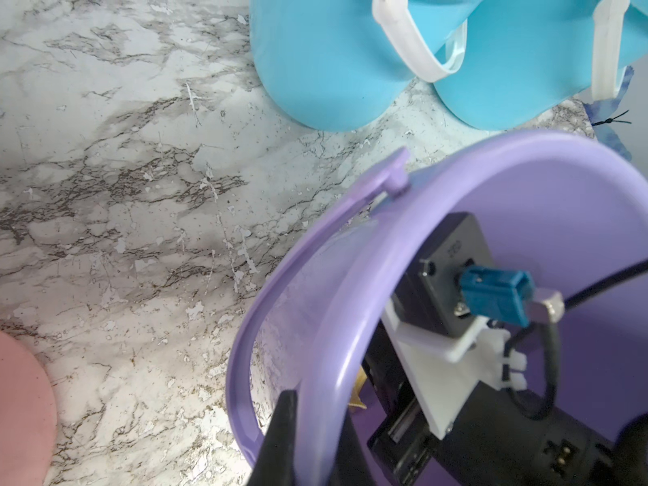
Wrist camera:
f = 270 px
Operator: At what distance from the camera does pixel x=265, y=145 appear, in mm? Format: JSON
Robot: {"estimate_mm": 283}
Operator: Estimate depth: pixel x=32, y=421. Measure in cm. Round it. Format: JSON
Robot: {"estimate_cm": 18}
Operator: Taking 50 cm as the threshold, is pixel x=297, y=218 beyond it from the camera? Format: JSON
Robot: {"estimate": false}
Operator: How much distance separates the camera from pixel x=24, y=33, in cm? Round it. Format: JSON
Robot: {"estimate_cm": 23}
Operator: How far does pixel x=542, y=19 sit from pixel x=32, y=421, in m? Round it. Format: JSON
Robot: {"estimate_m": 0.48}
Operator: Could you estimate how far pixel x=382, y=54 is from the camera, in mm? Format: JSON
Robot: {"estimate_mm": 194}
